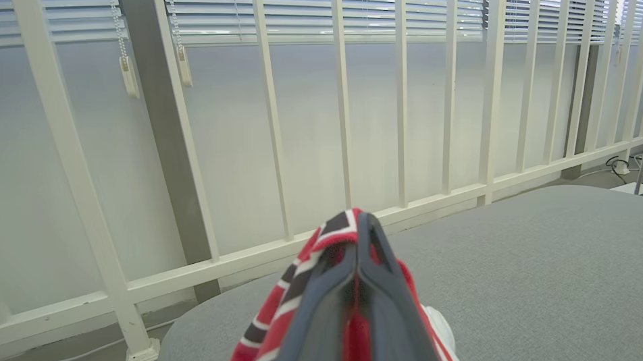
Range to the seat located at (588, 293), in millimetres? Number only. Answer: 365
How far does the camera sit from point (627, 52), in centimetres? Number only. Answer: 136.7
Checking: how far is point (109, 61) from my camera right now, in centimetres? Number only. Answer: 80.8
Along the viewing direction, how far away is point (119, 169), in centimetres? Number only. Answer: 87.7
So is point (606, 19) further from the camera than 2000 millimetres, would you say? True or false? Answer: false
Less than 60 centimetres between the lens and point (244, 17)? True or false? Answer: false
